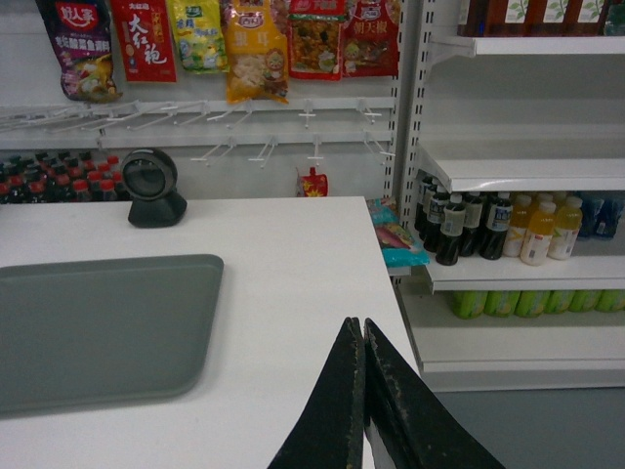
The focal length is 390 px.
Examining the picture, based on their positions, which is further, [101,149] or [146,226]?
[101,149]

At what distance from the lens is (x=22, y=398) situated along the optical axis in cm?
38.6

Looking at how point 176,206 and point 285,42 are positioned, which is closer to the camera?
point 176,206

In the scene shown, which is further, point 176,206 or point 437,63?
point 437,63

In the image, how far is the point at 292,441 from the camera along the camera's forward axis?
0.206 feet

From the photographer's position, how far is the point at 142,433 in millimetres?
356

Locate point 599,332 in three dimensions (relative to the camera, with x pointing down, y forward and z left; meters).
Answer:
(0.290, 1.231, -0.876)

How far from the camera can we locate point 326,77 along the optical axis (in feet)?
3.527

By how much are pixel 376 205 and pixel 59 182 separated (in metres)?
0.901

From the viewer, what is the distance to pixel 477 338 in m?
1.222

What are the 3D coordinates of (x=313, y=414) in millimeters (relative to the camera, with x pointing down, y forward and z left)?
(30, 68, 1)

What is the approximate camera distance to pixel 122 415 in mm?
372

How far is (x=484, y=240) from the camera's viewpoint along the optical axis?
1126mm

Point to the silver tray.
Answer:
(98, 327)

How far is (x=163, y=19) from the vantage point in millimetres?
981

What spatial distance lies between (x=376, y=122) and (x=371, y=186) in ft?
0.666

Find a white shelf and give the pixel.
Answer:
[528,175]

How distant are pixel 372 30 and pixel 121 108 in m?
0.724

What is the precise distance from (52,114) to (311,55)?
751mm
